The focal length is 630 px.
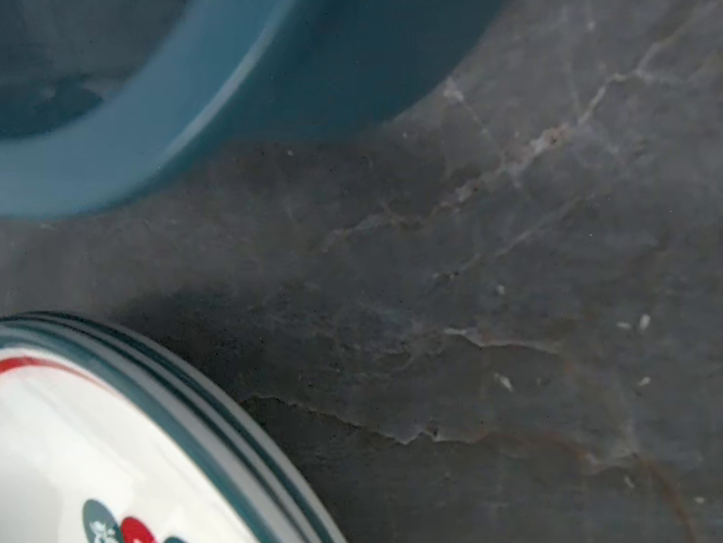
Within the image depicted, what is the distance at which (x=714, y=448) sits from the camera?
101 millimetres

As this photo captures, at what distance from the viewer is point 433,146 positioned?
0.125 meters

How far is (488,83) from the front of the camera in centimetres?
11.9

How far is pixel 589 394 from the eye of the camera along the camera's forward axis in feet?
0.367

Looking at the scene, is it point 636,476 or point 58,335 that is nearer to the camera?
point 636,476

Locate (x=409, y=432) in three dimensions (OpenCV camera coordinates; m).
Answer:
(0.011, 0.033, 0.133)

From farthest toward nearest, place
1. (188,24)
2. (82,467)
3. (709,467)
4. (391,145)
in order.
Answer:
(82,467) → (391,145) → (709,467) → (188,24)

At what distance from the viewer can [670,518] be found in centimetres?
10.5

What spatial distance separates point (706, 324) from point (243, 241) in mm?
100

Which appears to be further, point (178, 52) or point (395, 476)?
point (395, 476)

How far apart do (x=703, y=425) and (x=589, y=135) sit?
50mm

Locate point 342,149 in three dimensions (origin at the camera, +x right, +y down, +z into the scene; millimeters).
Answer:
(-3, -22, 136)

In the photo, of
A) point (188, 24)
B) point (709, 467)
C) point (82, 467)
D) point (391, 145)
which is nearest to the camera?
point (188, 24)

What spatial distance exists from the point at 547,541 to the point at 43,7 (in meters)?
0.173

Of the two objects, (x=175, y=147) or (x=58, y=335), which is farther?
(x=58, y=335)

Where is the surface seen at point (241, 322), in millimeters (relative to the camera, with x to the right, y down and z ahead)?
(-29, 13, 156)

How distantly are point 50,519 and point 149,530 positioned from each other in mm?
46

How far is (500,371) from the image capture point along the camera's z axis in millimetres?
121

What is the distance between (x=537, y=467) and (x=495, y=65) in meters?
0.070

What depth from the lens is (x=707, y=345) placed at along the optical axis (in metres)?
0.101

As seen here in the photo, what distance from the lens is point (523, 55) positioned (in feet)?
0.377

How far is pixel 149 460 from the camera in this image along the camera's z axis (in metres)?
0.137

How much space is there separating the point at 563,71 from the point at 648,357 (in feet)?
0.156
